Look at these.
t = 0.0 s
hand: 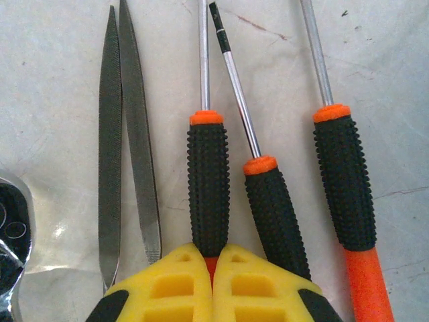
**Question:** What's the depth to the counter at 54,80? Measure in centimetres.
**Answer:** 9.0 centimeters.

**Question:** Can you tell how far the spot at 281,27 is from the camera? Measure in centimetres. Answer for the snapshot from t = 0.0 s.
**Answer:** 8.5 centimeters.

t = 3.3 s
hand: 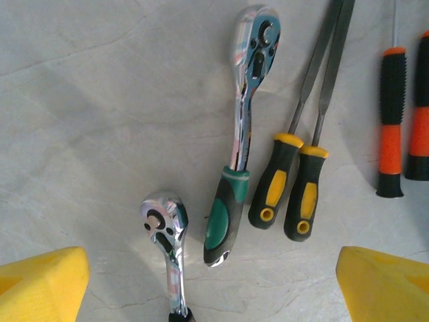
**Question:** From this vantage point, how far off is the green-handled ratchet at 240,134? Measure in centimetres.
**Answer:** 15.2 centimeters.

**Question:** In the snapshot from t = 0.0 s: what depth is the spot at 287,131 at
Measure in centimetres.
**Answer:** 8.9 centimeters.

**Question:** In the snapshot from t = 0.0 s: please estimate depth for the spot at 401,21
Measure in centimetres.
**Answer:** 8.4 centimeters.

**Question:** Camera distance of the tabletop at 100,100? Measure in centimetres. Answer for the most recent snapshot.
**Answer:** 15.1 centimeters.

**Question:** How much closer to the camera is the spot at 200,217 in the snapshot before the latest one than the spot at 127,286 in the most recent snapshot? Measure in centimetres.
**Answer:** 9.3 centimeters.

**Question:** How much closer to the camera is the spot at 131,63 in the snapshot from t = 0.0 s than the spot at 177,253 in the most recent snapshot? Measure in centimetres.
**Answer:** 7.2 centimeters.

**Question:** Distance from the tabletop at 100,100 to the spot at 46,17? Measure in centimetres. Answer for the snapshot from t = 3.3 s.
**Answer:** 5.0 centimeters.

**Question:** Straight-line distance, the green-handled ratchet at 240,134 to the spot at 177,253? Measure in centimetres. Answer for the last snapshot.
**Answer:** 8.0 centimeters.

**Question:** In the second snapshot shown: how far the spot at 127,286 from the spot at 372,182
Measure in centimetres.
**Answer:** 18.3 centimeters.

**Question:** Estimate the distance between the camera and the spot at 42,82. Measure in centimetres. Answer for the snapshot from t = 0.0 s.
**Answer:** 9.0 centimeters.

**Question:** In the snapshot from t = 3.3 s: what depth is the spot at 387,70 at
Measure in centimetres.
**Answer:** 16.1 centimeters.

